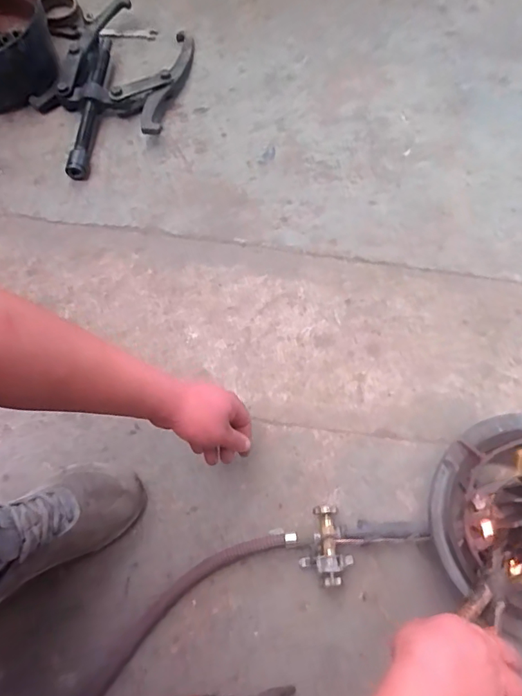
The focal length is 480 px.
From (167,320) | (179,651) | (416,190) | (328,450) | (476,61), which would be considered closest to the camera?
(179,651)

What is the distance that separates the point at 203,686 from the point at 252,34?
1.18 m

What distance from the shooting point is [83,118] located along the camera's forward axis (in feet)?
3.10

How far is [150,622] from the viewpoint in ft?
2.04

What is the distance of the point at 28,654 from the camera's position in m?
0.61

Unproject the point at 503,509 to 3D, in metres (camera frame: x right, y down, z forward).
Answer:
(0.296, 0.198, 0.577)

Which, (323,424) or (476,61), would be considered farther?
(476,61)

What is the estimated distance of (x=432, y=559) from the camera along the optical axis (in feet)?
2.22

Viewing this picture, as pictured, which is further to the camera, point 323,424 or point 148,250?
point 148,250

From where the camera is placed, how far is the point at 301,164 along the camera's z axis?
939mm

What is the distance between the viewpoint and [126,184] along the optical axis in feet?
3.00

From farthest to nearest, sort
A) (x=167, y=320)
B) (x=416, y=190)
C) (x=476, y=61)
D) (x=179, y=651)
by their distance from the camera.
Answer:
(x=476, y=61) → (x=416, y=190) → (x=167, y=320) → (x=179, y=651)

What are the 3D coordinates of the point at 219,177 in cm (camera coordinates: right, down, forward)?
(-7.6, -31.1, 90.7)

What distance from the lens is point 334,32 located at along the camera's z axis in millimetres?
1044

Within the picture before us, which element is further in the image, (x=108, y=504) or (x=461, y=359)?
(x=461, y=359)

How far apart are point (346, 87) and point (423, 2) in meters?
0.29

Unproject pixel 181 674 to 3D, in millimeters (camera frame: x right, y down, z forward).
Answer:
(-105, 433, 605)

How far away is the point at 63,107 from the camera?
967 millimetres

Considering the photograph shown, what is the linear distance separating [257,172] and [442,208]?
351 millimetres

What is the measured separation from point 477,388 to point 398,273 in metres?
0.24

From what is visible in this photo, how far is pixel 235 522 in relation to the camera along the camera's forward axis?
2.221 ft

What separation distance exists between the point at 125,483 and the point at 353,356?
0.41 m

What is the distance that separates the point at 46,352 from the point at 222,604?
0.44 meters
